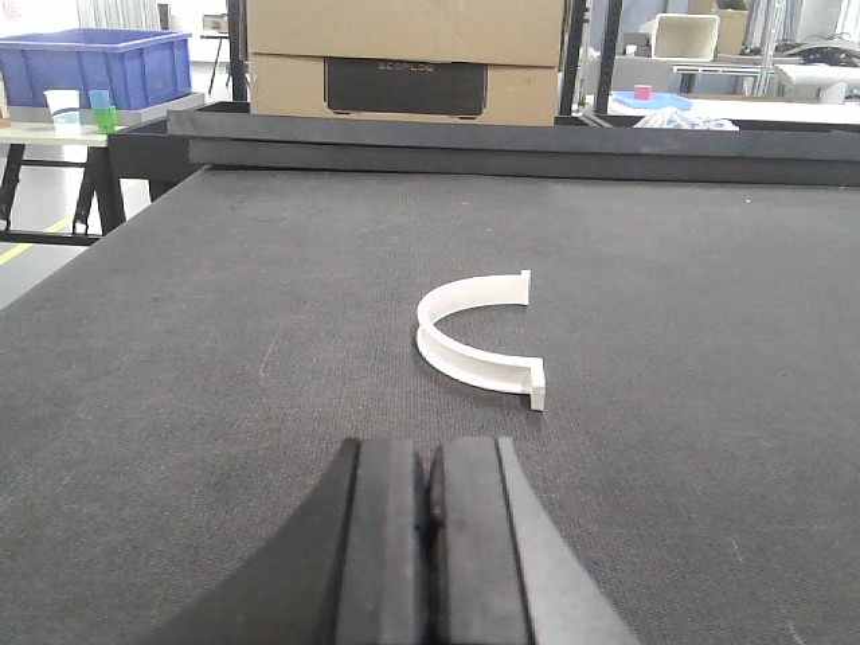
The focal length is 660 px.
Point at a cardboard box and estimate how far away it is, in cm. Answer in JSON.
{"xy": [300, 86], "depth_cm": 102.0}
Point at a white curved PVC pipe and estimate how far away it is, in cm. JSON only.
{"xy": [518, 375], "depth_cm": 44.3}
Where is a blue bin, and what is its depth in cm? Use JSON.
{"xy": [144, 67], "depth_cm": 158.3}
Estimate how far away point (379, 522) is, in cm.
8.6
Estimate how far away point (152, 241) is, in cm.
72.5
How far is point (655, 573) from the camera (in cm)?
31.3
